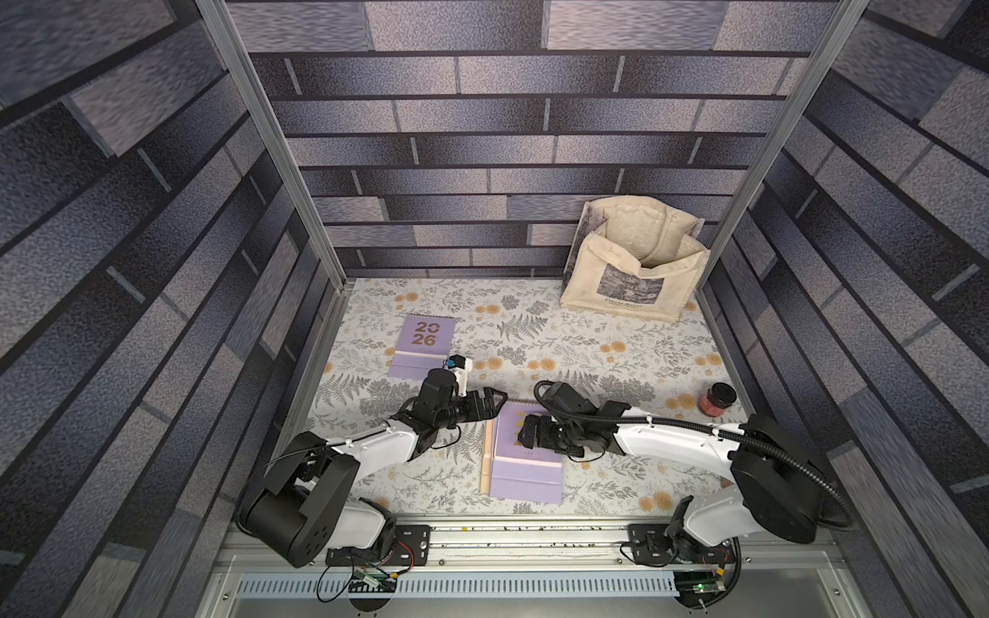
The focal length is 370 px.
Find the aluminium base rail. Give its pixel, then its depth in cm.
(596, 560), 74.5 cm
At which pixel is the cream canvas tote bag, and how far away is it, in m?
(643, 257), 1.135 m
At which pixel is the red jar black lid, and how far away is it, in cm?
(719, 397), 87.6 cm
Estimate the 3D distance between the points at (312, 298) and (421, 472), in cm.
62.0
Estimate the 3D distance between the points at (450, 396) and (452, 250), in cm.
59.0
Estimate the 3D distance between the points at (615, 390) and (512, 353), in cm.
29.4
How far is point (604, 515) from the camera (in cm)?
79.5
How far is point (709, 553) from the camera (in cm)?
63.2
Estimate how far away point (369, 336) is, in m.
1.10
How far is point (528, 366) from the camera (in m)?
1.03
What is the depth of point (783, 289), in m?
0.89
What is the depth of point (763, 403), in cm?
95.6
